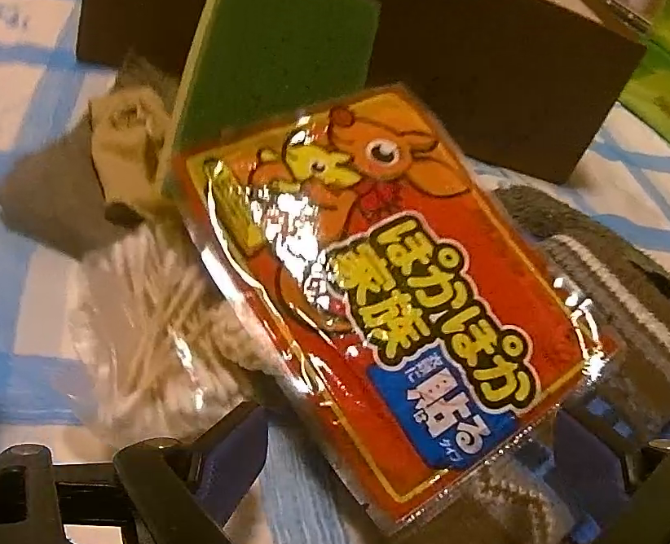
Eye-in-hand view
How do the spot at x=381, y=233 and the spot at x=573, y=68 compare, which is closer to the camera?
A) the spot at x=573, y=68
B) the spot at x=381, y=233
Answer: B)
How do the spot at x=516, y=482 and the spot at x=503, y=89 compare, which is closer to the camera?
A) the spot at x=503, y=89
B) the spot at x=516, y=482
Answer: B)
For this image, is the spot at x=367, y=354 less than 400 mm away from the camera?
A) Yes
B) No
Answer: A)
